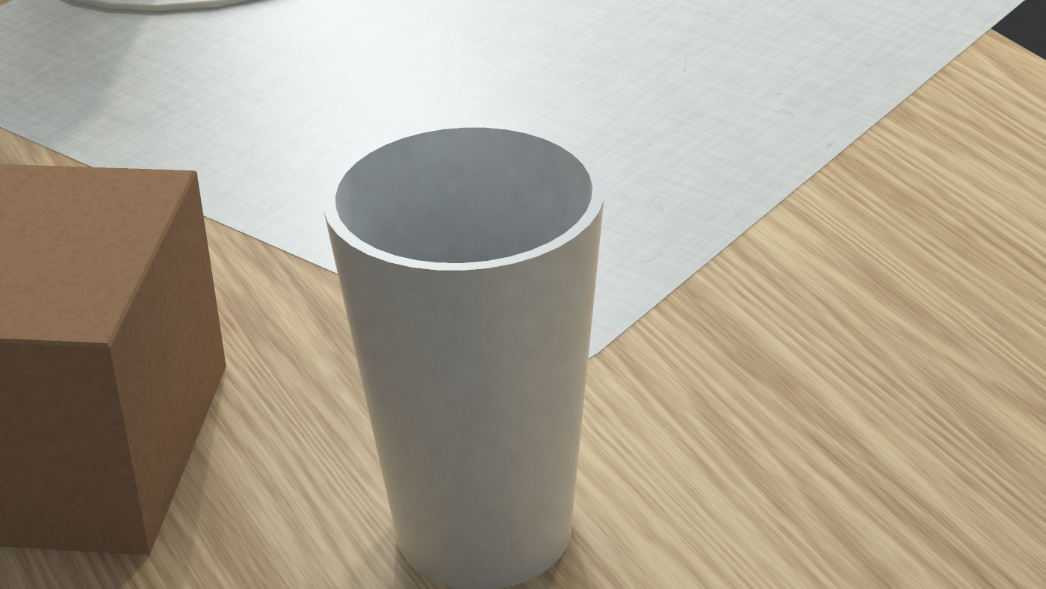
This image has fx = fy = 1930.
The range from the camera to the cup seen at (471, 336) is 45.2 cm.
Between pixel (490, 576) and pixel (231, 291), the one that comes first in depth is pixel (490, 576).
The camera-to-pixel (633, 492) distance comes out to 53.9 cm.
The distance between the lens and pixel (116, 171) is 55.3 cm.
